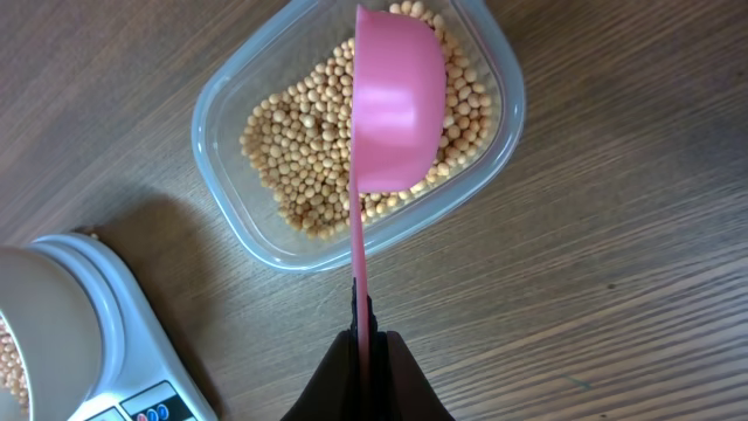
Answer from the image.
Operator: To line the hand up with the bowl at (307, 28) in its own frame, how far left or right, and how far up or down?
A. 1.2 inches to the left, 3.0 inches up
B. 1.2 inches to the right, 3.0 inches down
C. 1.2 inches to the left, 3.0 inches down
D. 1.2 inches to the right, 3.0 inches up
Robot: A. 1.2 inches to the left, 3.0 inches up
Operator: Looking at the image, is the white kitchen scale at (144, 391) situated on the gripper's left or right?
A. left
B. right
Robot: A. left
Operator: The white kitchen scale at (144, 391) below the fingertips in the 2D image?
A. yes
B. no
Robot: A. yes
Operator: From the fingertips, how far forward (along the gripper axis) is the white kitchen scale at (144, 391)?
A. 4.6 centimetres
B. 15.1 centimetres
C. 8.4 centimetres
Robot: B. 15.1 centimetres
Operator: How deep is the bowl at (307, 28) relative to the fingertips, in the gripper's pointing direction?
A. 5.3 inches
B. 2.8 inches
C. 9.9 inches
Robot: A. 5.3 inches
